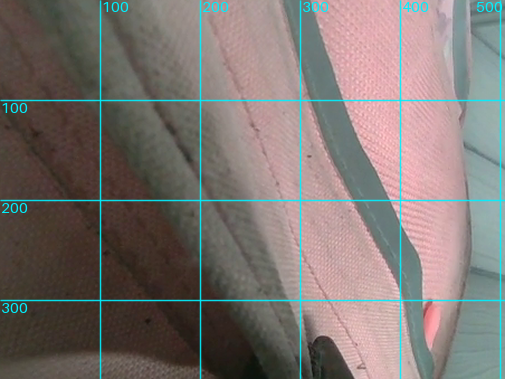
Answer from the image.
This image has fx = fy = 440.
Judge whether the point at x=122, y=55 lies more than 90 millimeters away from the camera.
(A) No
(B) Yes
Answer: (A) No
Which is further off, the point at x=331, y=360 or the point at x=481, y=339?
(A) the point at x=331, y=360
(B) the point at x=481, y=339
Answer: (B) the point at x=481, y=339
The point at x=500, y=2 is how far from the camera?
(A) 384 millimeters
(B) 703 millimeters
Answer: (B) 703 millimeters
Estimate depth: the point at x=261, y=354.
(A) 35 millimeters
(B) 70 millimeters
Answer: (B) 70 millimeters
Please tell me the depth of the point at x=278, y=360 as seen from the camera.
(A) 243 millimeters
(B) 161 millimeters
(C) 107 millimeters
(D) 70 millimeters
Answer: (D) 70 millimeters
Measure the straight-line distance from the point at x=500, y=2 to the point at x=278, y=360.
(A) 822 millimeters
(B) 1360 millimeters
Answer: (A) 822 millimeters
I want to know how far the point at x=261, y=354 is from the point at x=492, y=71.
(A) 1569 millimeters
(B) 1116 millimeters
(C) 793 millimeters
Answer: (C) 793 millimeters
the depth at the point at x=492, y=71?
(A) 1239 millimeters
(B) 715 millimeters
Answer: (B) 715 millimeters
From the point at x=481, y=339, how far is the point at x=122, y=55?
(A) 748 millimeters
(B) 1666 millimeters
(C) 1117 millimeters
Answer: (A) 748 millimeters
